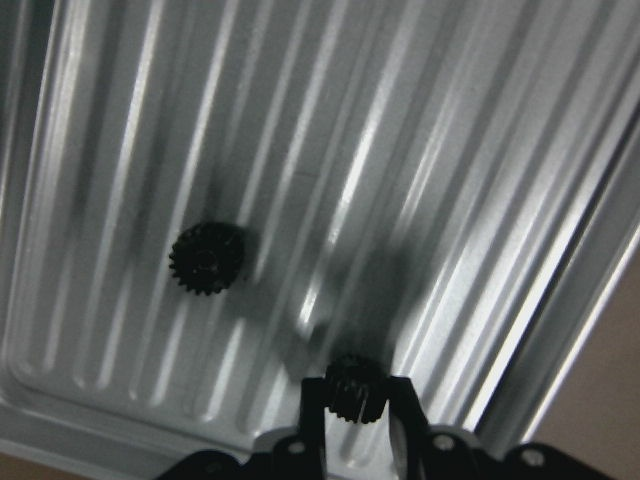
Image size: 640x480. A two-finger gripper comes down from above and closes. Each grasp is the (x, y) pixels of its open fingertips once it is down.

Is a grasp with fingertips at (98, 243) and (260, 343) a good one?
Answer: No

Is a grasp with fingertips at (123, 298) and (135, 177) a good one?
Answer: No

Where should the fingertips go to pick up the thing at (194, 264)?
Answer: [[155, 210], [264, 295]]

